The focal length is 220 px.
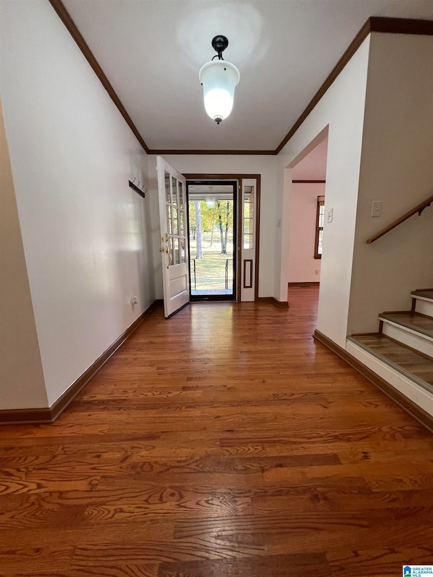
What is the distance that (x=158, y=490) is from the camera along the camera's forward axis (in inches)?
35.4

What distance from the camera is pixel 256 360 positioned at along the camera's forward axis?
6.32 feet

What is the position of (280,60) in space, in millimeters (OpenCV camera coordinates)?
(520, -1855, 1813)

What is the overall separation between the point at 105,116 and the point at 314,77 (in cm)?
191

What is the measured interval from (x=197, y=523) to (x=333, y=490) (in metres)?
0.55

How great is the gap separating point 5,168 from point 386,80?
7.99 ft

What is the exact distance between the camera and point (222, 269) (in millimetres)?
7527

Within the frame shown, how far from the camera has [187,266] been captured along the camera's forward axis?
3814 mm

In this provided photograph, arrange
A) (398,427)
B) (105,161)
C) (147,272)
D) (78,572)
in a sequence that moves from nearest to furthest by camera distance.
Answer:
1. (78,572)
2. (398,427)
3. (105,161)
4. (147,272)

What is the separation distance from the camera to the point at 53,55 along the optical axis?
4.40ft

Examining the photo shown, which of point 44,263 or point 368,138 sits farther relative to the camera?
point 368,138

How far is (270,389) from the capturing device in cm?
153

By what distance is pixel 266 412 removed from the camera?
4.33ft

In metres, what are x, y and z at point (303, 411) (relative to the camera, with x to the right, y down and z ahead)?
(0.51, 0.73, 1.32)

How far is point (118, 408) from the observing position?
4.48ft

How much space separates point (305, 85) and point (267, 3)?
88 centimetres

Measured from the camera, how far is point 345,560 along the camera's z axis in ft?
2.29

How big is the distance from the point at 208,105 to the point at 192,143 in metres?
1.89

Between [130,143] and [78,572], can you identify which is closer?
[78,572]

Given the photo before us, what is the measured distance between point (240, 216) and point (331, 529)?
11.7 feet

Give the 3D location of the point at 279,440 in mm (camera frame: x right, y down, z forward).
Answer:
(316, 768, 1124)

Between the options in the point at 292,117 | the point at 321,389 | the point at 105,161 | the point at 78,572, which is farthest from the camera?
the point at 292,117

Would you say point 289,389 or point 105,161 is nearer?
point 289,389
